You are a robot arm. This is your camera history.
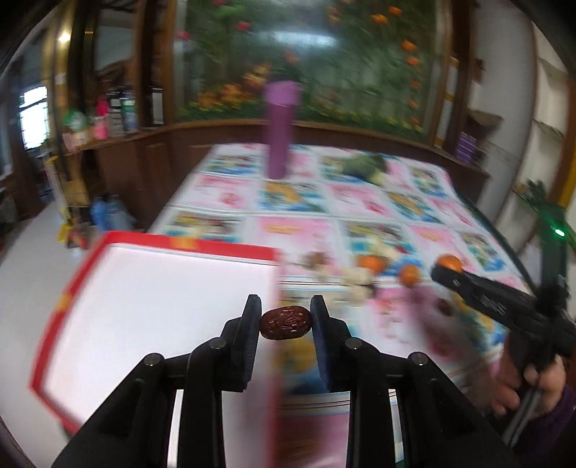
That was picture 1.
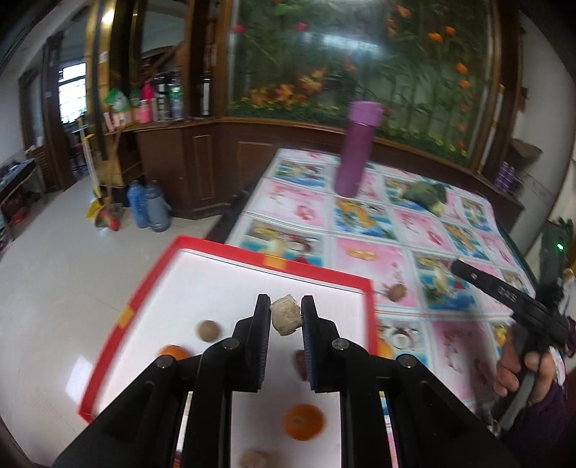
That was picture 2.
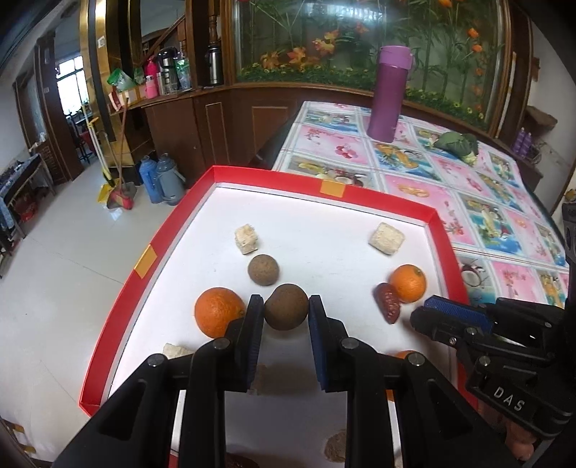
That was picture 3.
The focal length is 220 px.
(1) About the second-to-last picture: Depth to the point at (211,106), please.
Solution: 1.250 m
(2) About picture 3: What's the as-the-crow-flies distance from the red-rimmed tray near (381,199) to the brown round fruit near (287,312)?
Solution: 0.172 m
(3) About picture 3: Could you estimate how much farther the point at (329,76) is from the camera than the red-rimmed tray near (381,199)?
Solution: 0.806 m
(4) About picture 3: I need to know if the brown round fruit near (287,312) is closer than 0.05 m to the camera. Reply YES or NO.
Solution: NO
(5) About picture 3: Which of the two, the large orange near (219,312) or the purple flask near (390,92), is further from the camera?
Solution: the purple flask
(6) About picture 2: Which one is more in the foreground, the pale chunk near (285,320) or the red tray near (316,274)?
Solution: the pale chunk
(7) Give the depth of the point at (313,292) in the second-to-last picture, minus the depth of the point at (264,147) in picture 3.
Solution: -0.103 m
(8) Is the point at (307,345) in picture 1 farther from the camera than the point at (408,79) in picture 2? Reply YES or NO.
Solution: NO
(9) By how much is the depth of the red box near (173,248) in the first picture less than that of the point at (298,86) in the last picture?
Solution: 0.767 m
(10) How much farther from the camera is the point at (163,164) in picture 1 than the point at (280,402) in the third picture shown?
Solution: 1.175 m
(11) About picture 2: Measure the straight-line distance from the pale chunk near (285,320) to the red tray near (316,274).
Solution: 0.173 m
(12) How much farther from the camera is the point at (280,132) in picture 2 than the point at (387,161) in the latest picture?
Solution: 0.888 m
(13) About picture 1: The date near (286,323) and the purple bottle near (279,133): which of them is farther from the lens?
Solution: the purple bottle
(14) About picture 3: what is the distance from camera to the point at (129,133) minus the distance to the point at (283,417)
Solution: 1.247 m
